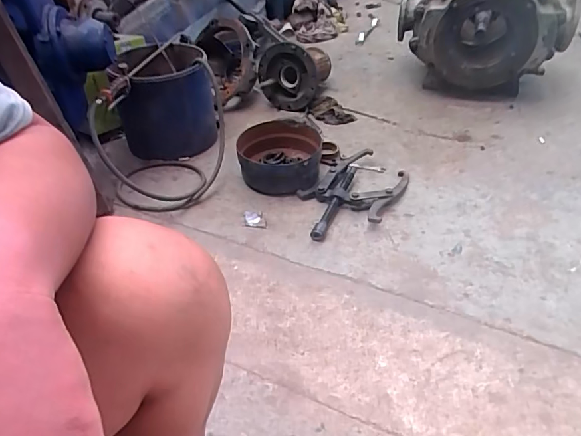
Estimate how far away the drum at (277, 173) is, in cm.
134.6
